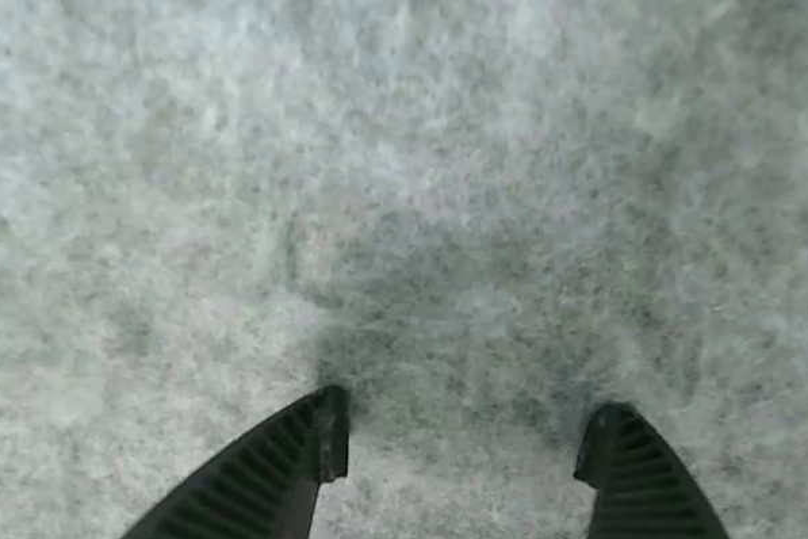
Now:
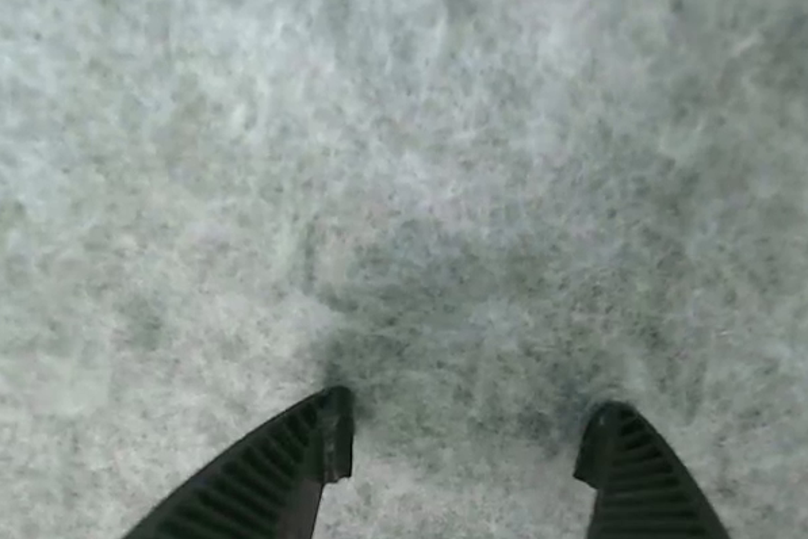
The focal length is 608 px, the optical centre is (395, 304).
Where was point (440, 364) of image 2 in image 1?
[430, 355]
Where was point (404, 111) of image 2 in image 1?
[374, 103]
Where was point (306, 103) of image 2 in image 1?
[276, 101]
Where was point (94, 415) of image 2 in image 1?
[91, 423]
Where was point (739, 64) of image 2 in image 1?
[713, 32]
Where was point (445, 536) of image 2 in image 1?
[448, 528]
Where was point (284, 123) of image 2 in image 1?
[256, 123]
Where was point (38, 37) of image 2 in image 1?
[8, 53]
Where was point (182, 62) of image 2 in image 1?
[149, 69]
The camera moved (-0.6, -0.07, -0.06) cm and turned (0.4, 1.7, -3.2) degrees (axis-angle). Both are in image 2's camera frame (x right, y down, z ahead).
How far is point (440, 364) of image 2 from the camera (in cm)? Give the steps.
In image 1: (430, 355)
Lens distortion: small
Without the rotation = (430, 355) rotated by (-0.4, -1.7, 3.2) degrees = (409, 361)
Parallax in x = 409 - 440 = -31 px
Pixels from centre = 409 - 395 = 14 px
Depth = (focal length * move right - pixels from centre * move ahead) / parallax = (608 * (-0.6) - 14 * (-0.06)) / (-31) = (-364.8 - (-0.84)) / (-31) = -363.96 / (-31) = 11.7 cm
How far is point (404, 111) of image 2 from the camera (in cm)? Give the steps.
In image 1: (374, 103)
Lens distortion: small
Without the rotation = (374, 103) rotated by (-0.4, -1.7, 3.2) degrees = (367, 106)
Parallax in x = 367 - 404 = -37 px
Pixels from centre = 367 - 395 = -28 px
Depth = (focal length * move right - pixels from centre * move ahead) / parallax = (608 * (-0.6) - (-28) * (-0.06)) / (-37) = (-364.8 - 1.68) / (-37) = -366.48 / (-37) = 9.9 cm
